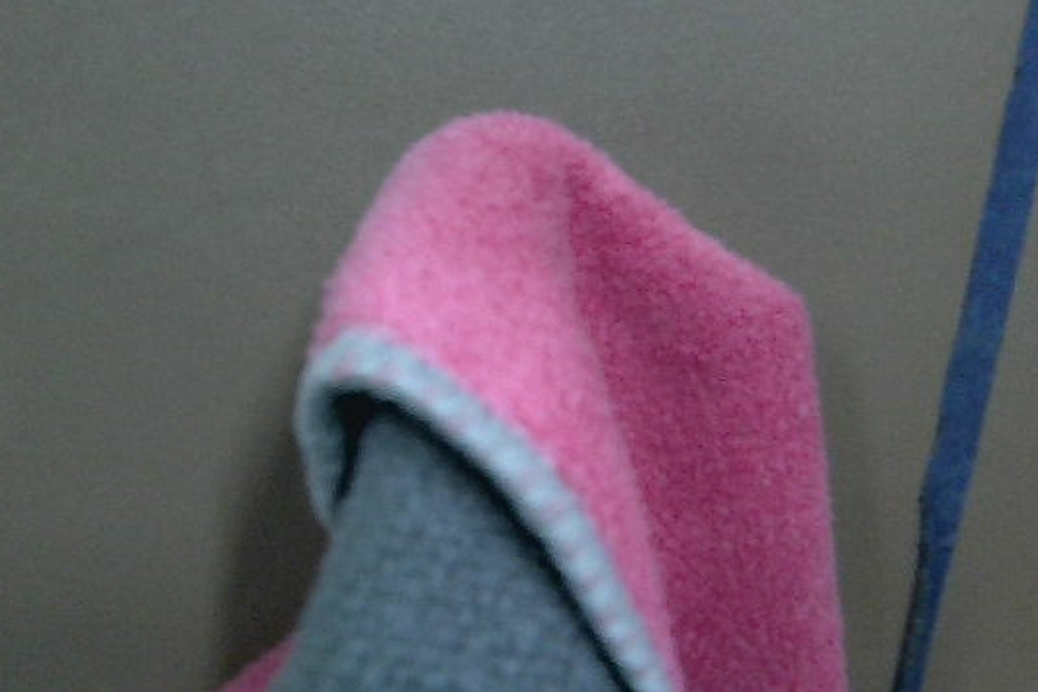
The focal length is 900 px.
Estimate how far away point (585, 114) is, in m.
0.15
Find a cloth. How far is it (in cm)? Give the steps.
Location: (702, 507)
Opposite edges: (352, 242), (839, 625)
Apparent span = √((839 - 352)² + (625 - 242)²) = 620 px
Physical span ≈ 9.9 cm
Depth = focal length × physical span / apparent span = 900 × 9.9 / 620 = 14.4 cm
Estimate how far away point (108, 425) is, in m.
0.15
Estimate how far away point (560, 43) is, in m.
0.15
